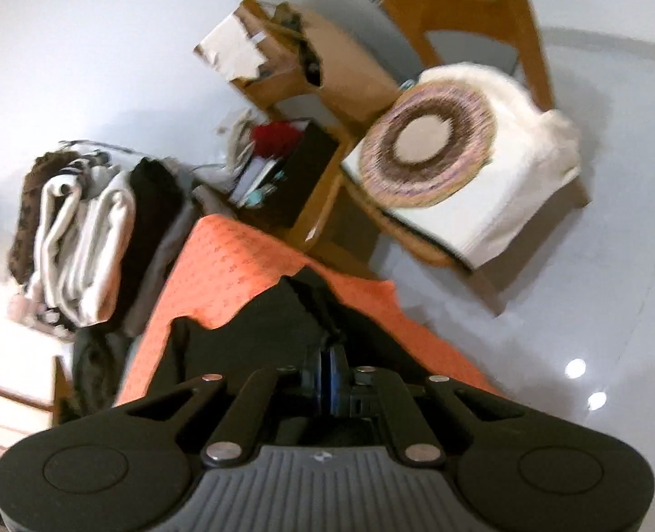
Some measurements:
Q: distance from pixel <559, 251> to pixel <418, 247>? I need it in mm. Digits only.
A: 507
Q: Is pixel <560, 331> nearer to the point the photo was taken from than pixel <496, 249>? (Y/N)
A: N.
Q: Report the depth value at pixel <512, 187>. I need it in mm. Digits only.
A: 519
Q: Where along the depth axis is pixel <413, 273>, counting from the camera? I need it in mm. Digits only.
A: 1119
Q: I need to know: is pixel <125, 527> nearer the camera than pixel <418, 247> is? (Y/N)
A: Y.
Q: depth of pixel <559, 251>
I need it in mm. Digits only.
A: 783
